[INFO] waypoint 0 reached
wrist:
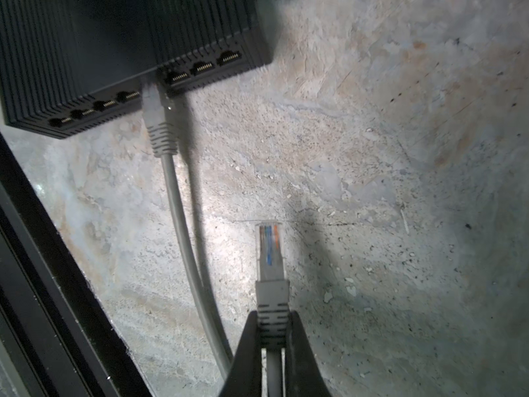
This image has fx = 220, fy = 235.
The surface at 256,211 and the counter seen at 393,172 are 7.3 cm apart.
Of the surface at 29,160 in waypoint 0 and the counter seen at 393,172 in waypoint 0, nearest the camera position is the counter seen at 393,172 in waypoint 0.
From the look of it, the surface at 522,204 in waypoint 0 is 10.0 cm from the camera.
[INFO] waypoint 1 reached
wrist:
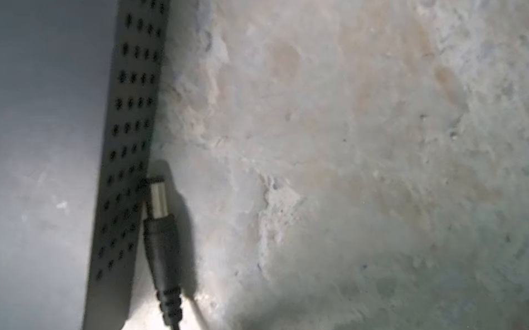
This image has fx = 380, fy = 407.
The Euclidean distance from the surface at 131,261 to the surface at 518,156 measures 9.7 cm.
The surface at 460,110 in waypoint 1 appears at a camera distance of 8.7 cm.
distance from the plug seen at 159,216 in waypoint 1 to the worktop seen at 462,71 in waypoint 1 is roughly 7.8 cm
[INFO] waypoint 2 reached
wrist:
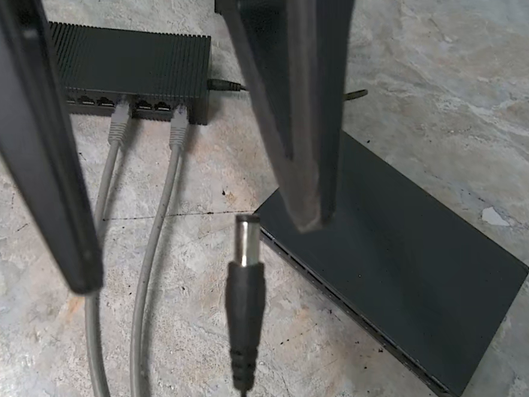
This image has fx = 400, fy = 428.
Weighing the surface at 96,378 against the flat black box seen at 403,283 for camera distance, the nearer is the surface at 96,378.
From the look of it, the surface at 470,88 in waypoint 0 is 10.3 cm from the camera.
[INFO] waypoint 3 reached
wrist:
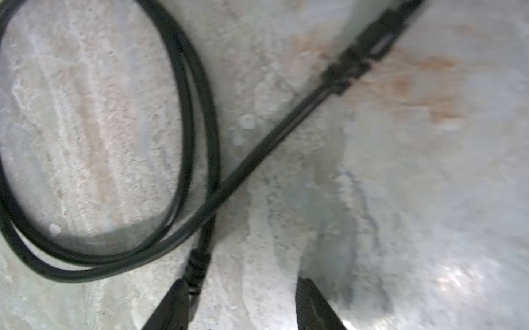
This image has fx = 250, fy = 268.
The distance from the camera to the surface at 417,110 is 8.4 cm.
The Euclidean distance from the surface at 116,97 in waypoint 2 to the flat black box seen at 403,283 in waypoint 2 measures 23.9 cm.
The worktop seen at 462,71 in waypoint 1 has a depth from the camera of 8.6 cm.
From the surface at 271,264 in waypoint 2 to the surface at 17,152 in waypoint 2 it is 22.9 cm.
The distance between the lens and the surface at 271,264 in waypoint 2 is 27.9 cm.
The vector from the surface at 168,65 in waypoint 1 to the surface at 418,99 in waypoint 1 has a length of 5.9 cm.
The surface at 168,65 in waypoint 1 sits 9.0 cm from the camera.
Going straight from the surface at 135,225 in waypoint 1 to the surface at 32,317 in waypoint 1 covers 2.8 cm.
